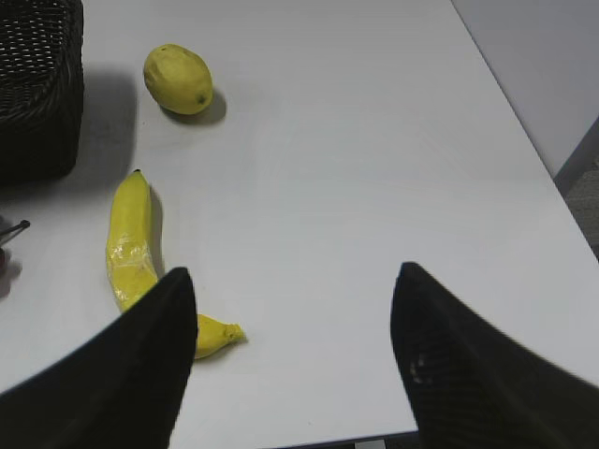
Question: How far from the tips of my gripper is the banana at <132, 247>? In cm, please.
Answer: 26.8 cm

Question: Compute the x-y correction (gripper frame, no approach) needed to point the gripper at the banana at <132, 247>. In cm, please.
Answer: 12.3 cm to the left; 10.2 cm down

